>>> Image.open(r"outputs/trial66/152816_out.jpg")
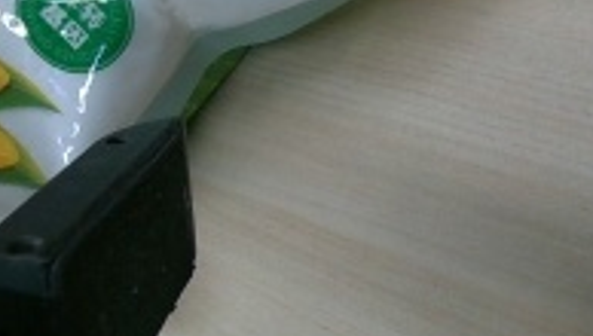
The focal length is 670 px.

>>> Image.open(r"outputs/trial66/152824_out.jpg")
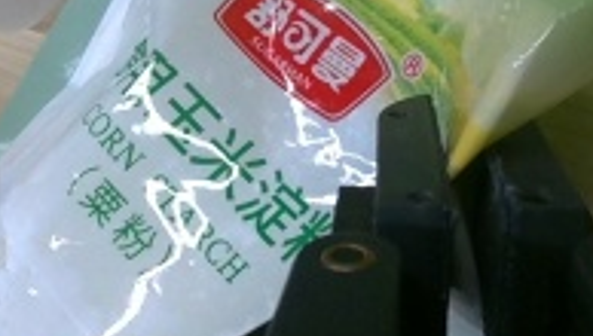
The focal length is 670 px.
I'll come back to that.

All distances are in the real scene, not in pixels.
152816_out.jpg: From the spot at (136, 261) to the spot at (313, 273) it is 3 inches.
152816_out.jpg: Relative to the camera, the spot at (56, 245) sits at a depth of 3 inches.
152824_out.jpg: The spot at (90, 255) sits 4 inches from the camera.
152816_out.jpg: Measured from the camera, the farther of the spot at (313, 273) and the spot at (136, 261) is the spot at (313, 273).
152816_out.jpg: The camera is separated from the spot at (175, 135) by 4 inches.
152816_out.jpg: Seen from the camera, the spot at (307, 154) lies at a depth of 7 inches.
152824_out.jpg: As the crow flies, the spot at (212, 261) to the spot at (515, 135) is 2 inches.
